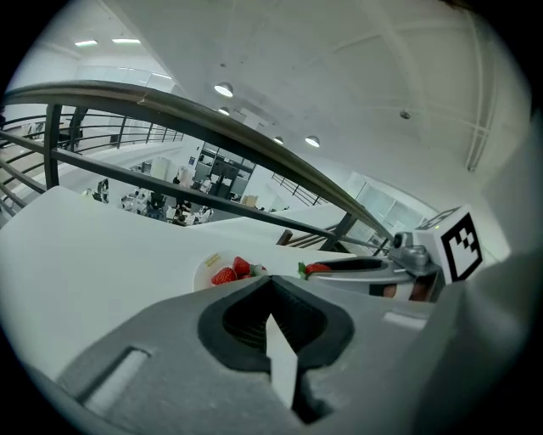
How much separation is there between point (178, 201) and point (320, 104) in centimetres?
637.3

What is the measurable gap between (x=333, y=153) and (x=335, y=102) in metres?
1.864

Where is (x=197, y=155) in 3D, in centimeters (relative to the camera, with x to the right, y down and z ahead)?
(-412.8, -327.5, 619.7)

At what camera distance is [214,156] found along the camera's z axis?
681.3 centimetres

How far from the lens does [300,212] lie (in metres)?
2.696

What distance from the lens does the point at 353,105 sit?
8.565ft

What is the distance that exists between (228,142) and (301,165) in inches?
8.99

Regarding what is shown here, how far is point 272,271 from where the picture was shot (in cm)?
28.2

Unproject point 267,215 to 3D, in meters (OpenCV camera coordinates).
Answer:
(-0.016, 0.002, 0.487)

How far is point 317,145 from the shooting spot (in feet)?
12.969

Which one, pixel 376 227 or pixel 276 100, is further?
pixel 276 100

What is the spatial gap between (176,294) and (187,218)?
4830 mm

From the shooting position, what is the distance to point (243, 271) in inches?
7.91

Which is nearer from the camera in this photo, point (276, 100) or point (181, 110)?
point (181, 110)

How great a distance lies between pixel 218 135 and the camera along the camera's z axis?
0.272 meters

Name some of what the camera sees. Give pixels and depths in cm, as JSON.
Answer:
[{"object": "dark railing", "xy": [169, 111], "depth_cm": 19.9}]

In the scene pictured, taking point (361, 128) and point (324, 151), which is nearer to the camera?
point (361, 128)

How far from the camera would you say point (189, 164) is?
6262 mm
